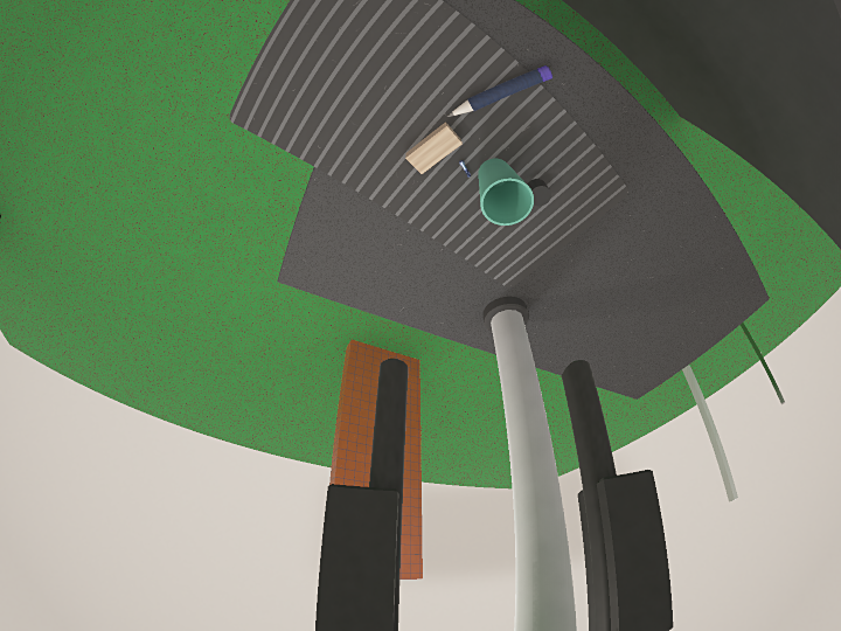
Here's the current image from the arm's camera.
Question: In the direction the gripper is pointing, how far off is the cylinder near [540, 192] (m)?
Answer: About 0.354 m.

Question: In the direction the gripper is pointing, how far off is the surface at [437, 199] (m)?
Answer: About 0.372 m.

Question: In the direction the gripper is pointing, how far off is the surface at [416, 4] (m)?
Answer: About 0.378 m.

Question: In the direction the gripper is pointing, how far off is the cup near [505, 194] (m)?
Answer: About 0.348 m.

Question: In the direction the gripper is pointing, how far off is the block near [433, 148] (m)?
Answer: About 0.355 m.

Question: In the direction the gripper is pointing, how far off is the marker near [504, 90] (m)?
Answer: About 0.360 m.

